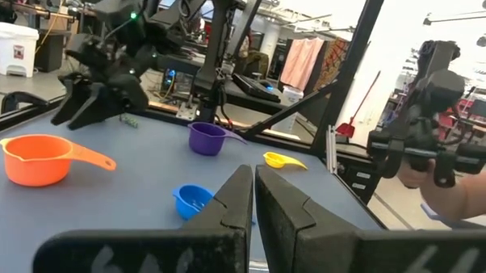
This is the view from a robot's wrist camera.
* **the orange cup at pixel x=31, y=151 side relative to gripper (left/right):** left
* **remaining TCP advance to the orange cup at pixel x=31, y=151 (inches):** 9.5
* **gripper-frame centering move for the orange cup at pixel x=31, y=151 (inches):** 11.7 to the left; 3.9 down
